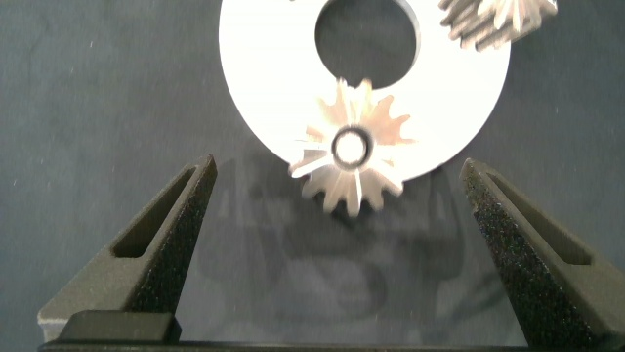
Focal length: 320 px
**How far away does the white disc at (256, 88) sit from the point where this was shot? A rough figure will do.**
0.15 meters.

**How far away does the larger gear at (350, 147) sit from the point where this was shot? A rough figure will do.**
0.11 meters.

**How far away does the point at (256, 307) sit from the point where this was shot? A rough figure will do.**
0.16 meters.

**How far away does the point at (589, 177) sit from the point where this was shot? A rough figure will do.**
0.17 meters.

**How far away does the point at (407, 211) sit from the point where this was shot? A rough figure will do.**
0.16 meters.

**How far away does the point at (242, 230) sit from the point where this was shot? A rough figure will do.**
0.16 meters.

